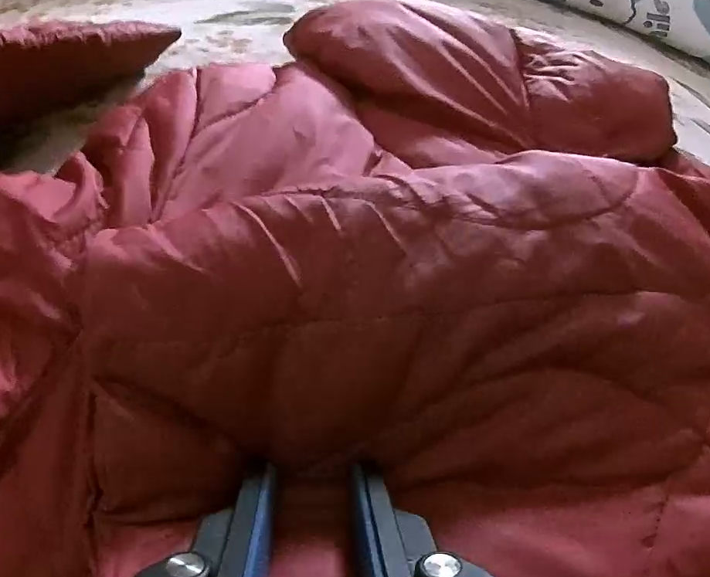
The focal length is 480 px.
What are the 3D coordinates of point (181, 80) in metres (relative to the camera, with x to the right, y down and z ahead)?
(-0.073, -0.094, 0.187)

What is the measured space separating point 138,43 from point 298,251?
0.710 ft

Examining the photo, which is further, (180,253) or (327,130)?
(327,130)

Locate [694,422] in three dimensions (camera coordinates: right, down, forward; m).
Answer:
(0.103, 0.035, 0.112)

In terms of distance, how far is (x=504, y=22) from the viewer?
445mm

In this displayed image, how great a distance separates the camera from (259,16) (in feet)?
1.18

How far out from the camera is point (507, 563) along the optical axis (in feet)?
0.31

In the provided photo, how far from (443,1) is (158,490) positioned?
0.53m

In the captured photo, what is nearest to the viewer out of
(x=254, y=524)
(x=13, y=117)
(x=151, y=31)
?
(x=254, y=524)

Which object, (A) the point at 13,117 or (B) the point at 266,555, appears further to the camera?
(A) the point at 13,117

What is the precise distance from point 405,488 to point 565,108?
8.57 inches

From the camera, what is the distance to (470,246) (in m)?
0.12

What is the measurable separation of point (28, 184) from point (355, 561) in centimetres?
14.5

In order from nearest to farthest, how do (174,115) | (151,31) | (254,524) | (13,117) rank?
(254,524)
(174,115)
(13,117)
(151,31)

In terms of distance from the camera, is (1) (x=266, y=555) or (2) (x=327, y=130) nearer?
(1) (x=266, y=555)

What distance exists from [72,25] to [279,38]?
177 mm

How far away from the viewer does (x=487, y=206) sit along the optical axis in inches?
4.84

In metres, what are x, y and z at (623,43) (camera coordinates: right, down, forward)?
(0.379, -0.354, 0.528)

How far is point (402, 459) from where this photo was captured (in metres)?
0.11

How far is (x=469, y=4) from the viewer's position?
0.47m

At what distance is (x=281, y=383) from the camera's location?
10.6 centimetres

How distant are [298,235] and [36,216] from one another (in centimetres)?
8.0

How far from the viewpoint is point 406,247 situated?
0.11 m
